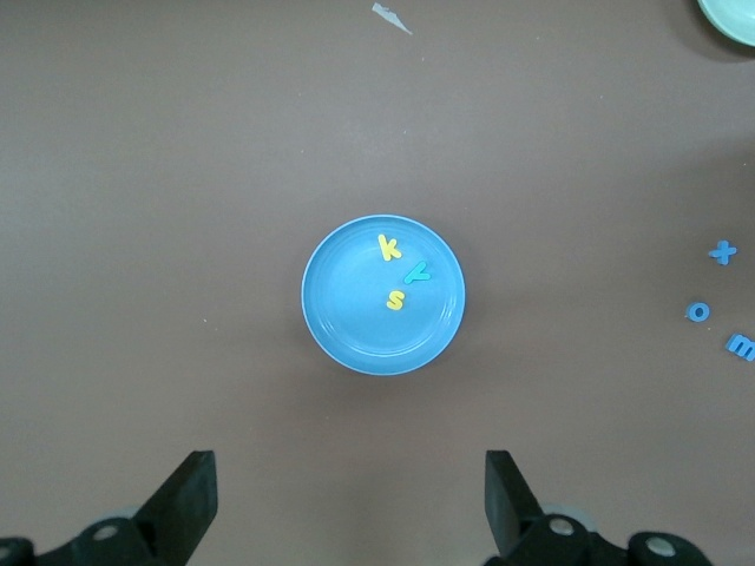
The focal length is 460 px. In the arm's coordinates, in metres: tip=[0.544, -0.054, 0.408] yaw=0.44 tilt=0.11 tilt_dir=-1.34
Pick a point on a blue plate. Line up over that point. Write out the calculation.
Blue plate: pixel (383, 280)
Going straight down, the gripper lands at: (380, 275)
Offset right in the image ≈ 0.004 m
Offset up in the image ≈ -0.005 m
Image right, in the arm's axes = (cos(yaw), sin(yaw)) = (cos(0.44), sin(0.44)) = (0.905, 0.426)
Image up, in the arm's axes = (-sin(yaw), cos(yaw)) = (-0.426, 0.905)
Move = offset right * image right + offset up * image up = 0.004 * (0.905, 0.426) + (-0.005) * (-0.426, 0.905) = (0.006, -0.003) m
New position = tip + move = (0.544, -0.054) + (0.006, -0.003) = (0.550, -0.057) m
Distance to move = sqrt(0.006^2 + (-0.003)^2) = 0.007 m
Already lined up (within 0.02 m)? 0.007 < 0.02, so yes
